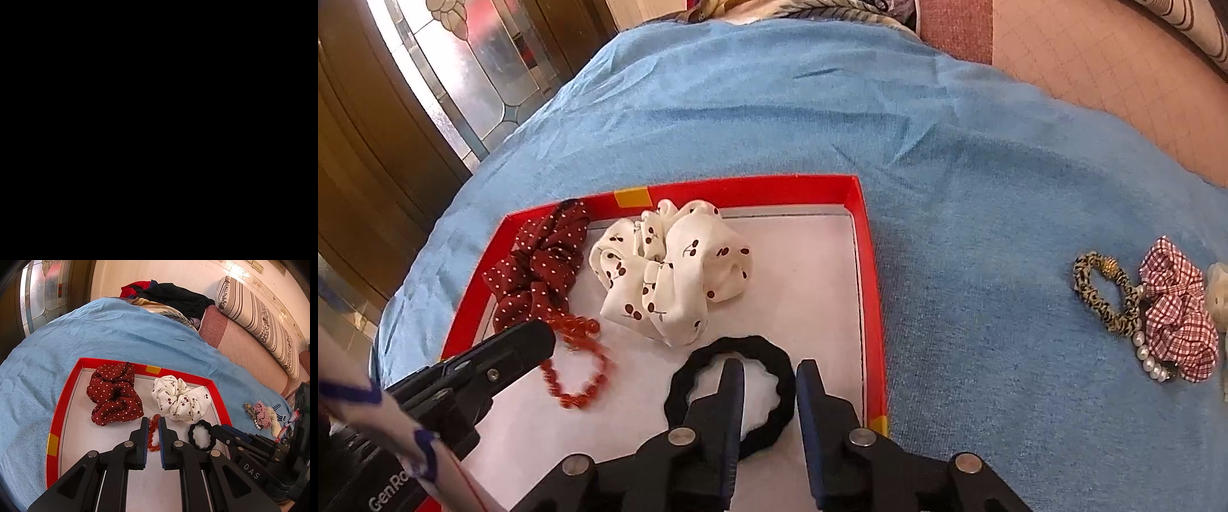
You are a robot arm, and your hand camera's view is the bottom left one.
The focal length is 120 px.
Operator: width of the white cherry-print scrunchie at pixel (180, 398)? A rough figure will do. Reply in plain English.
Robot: The breadth of the white cherry-print scrunchie at pixel (180, 398) is about 6 centimeters.
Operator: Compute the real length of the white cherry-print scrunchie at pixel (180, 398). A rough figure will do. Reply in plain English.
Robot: A ruler laid along the white cherry-print scrunchie at pixel (180, 398) would read about 8 centimeters.
